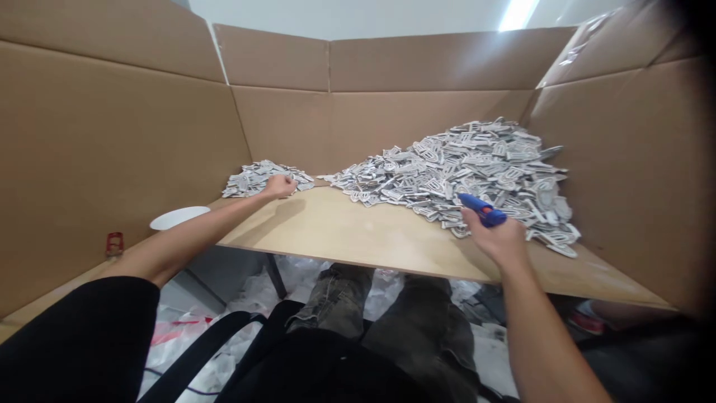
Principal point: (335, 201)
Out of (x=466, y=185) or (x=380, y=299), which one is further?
(x=380, y=299)

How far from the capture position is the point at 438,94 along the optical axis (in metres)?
0.68

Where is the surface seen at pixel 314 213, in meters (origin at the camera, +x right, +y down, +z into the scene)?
(-0.065, 0.049, 0.545)

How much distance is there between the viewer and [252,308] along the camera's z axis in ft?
2.71

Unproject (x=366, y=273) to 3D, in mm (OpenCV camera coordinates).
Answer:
(85, 265, 491)

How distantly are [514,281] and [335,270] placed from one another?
1.184 feet

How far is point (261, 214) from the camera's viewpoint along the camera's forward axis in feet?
1.78

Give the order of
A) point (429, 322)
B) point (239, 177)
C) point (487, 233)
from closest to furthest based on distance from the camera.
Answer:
point (487, 233)
point (429, 322)
point (239, 177)

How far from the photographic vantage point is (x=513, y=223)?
29.8 cm

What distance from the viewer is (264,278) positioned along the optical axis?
3.114 ft

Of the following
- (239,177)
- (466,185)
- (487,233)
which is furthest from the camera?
(239,177)

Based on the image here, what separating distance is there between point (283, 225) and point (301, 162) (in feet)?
1.58

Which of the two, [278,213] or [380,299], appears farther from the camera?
[380,299]

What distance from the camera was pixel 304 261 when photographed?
3.470 ft

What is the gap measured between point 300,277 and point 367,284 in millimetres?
637

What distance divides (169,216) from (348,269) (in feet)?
1.60

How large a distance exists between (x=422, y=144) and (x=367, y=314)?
0.98 m

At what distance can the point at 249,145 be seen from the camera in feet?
2.46

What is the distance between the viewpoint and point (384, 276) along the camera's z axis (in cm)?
94.3

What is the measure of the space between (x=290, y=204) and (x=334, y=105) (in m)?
0.56

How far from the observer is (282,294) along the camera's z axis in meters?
0.87

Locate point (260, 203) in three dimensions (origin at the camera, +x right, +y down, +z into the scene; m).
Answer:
(-0.172, 0.005, 0.405)

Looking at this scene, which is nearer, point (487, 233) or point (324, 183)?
point (487, 233)
